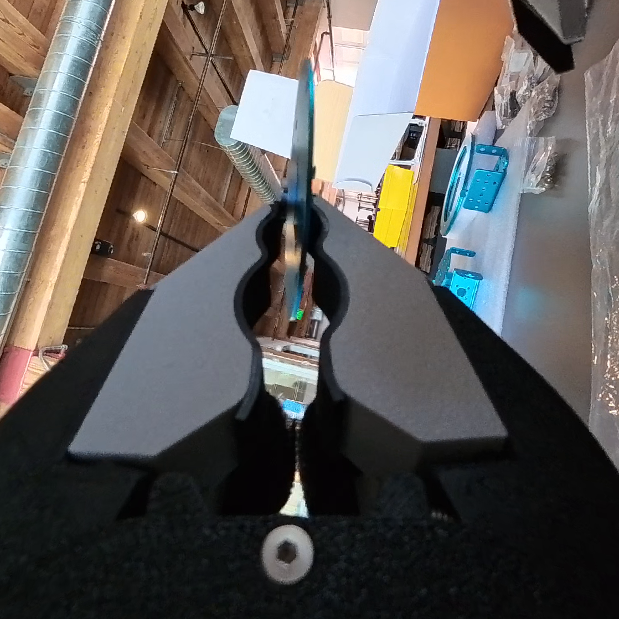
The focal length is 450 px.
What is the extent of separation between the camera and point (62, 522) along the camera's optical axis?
0.196ft

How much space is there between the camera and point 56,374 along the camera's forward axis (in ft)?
0.25

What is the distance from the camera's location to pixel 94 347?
8.2 centimetres

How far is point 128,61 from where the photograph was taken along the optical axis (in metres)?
2.85

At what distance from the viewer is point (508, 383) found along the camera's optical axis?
0.08 meters

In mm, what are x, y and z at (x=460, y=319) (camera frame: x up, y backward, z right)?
(-1, -90, 30)

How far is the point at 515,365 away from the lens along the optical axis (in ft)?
0.27

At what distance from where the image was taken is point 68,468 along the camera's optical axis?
65 millimetres

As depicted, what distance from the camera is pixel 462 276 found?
393 mm

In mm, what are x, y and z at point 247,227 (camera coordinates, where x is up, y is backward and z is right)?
(23, -113, -16)
